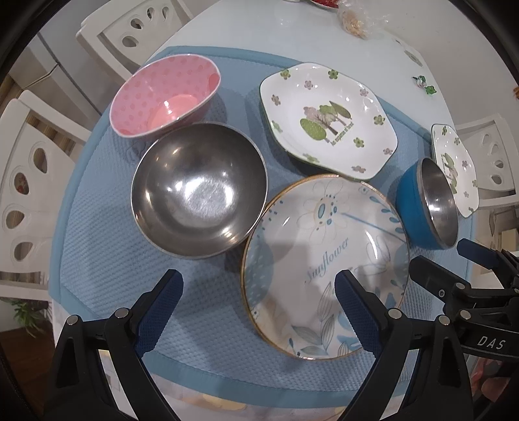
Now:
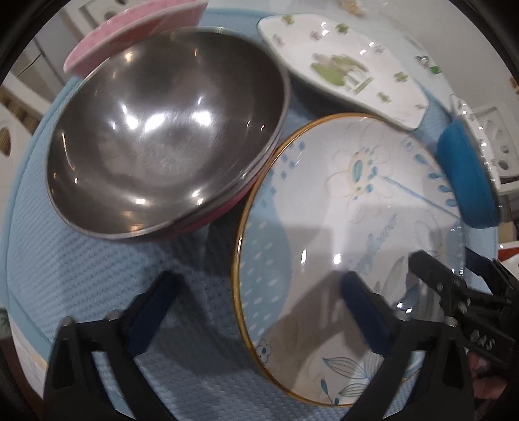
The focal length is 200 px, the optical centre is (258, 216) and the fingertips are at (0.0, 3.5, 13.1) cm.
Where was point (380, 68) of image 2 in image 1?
[361, 112]
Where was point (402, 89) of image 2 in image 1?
[377, 132]
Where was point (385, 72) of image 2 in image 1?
[365, 115]
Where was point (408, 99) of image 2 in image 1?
[379, 143]
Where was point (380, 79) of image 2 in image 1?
[359, 124]
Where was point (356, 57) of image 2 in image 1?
[341, 104]
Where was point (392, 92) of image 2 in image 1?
[366, 136]
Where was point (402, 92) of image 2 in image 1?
[376, 136]
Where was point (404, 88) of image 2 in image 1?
[378, 131]
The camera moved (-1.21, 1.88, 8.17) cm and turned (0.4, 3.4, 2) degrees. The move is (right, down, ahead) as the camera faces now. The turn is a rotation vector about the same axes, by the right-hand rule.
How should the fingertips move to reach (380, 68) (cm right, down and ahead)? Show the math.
Same point in image 1: (361, 112)
Lens distortion: too large to triangulate
Depth ≈ 14.7 cm
Right of the camera ≈ 13.9 cm
Down from the camera ≈ -16.9 cm
Offset = (right, down, depth) − fingertips = (13.9, -16.9, 14.7) − (0.0, 3.5, 13.1) = (13.9, -20.4, 1.6) cm
Between the fingers? no
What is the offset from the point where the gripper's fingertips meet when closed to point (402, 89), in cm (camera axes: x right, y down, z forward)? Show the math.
Same point in image 1: (377, 132)
Lens distortion: too large to triangulate
Depth ≈ 14.3 cm
Right of the camera ≈ 16.0 cm
Down from the camera ≈ -14.1 cm
Offset = (right, down, depth) − fingertips = (16.0, -14.1, 14.3) − (0.0, 3.5, 13.1) = (16.0, -17.6, 1.2) cm
Between the fingers? no
